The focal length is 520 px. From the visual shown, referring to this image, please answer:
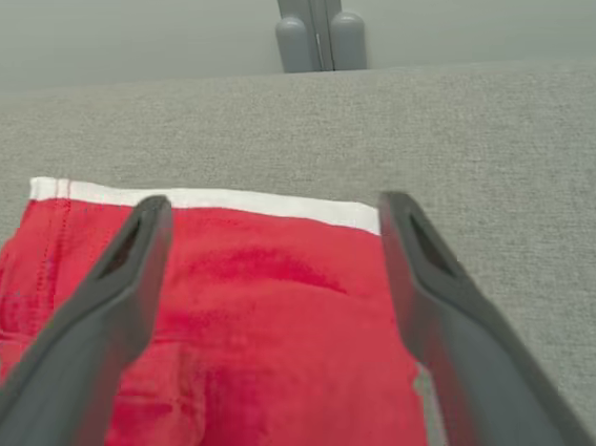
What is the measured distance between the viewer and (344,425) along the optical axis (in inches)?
6.66

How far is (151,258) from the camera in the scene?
92 mm

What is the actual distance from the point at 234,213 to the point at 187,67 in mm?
537

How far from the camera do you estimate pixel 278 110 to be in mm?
335

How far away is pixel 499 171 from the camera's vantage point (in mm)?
271

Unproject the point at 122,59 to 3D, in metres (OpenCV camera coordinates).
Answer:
(-0.251, -0.234, 0.703)

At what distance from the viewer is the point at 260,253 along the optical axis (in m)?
0.20

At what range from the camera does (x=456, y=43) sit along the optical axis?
61.1 centimetres

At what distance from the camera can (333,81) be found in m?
0.36

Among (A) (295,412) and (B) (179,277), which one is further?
(B) (179,277)

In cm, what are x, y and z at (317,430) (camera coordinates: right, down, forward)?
(0.6, 6.3, 16.7)

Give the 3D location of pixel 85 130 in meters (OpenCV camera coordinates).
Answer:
(-0.150, -0.065, 0.350)

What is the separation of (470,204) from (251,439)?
6.17 inches

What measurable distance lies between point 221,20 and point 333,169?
1.389 feet

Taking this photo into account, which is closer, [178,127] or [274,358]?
[274,358]

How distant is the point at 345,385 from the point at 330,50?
549 millimetres

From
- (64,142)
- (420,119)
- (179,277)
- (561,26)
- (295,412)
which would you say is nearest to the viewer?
(295,412)

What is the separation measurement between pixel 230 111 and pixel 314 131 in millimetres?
65

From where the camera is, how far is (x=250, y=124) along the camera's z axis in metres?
0.33

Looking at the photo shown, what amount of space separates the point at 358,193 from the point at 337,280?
0.09 meters

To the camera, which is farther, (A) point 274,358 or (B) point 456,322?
(A) point 274,358

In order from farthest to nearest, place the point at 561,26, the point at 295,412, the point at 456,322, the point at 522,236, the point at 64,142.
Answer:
the point at 561,26 → the point at 64,142 → the point at 522,236 → the point at 295,412 → the point at 456,322

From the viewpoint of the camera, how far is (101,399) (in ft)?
0.24
